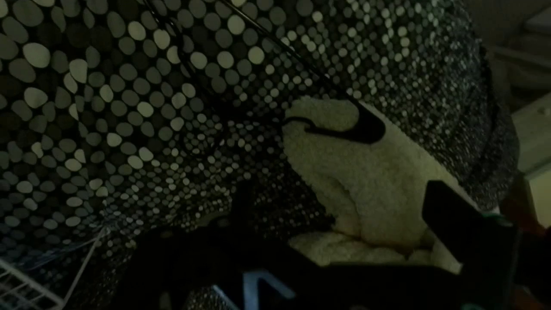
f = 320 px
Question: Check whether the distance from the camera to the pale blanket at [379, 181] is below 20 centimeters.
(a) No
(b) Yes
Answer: a

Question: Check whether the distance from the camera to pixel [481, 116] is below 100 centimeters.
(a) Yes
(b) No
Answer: a

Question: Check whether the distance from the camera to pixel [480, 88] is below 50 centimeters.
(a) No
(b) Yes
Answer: a

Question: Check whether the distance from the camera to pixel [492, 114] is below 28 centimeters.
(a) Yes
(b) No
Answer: b

